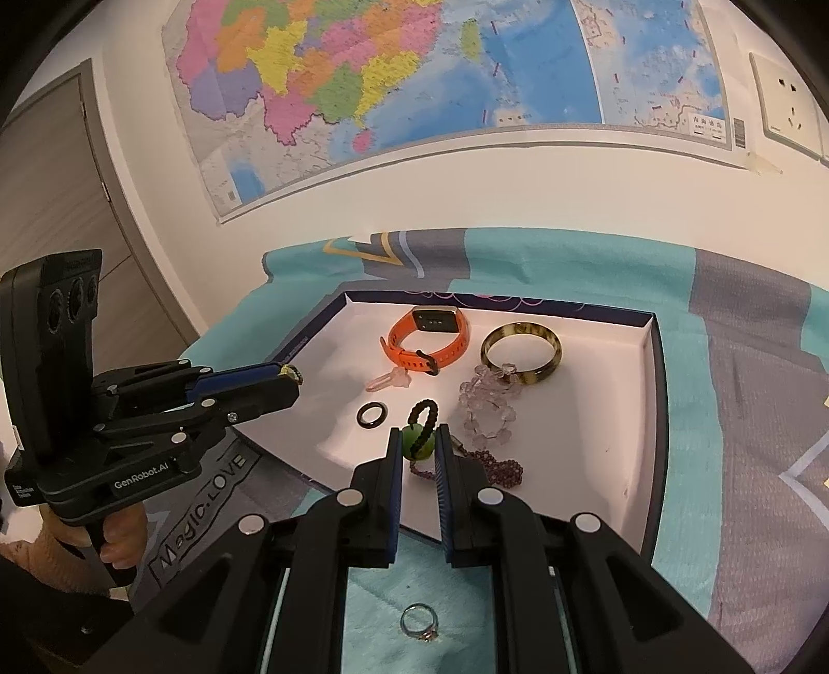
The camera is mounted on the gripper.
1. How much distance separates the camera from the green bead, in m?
I'd estimate 0.124 meters.
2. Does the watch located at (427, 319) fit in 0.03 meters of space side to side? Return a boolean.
False
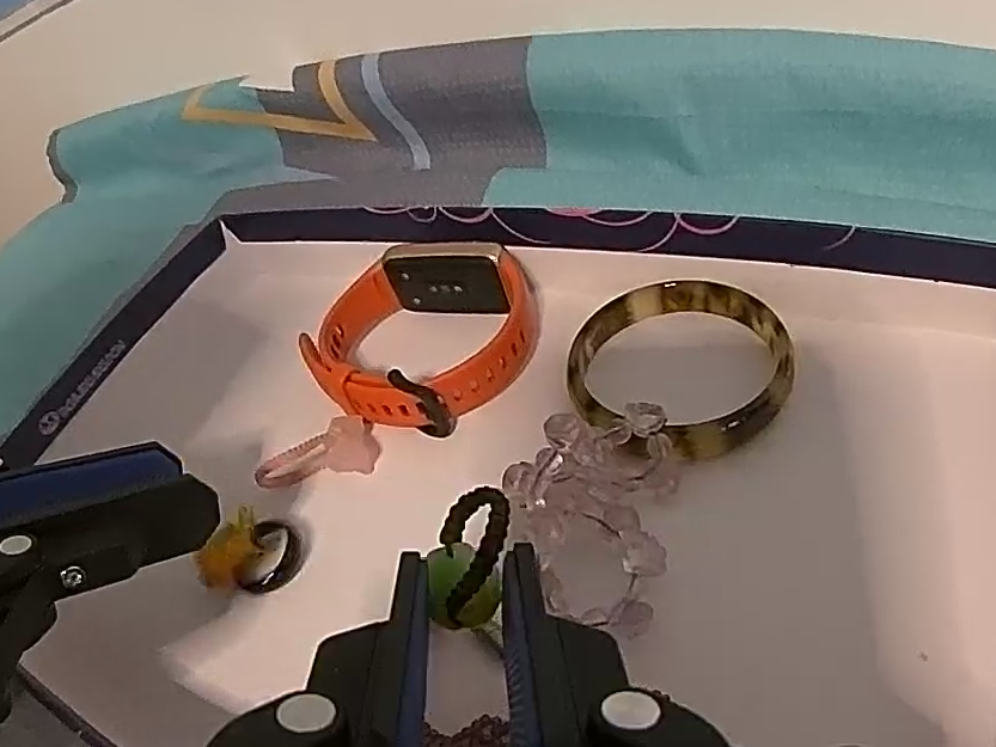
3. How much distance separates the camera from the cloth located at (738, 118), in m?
I'd estimate 0.259 meters.
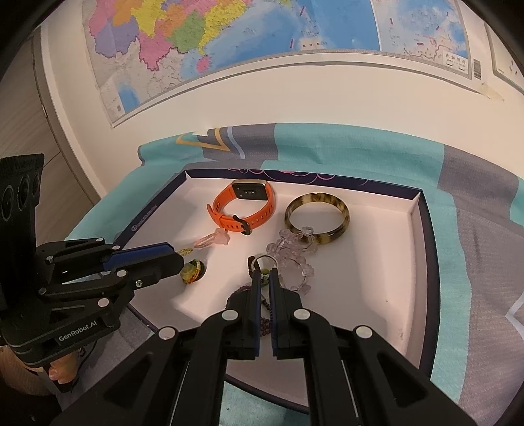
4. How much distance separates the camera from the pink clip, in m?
I'd estimate 0.190 meters.
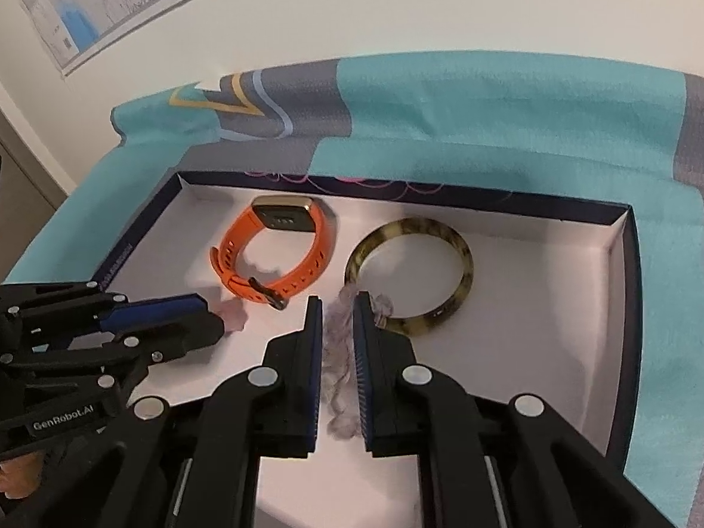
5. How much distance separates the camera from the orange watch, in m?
I'd estimate 0.208 meters.
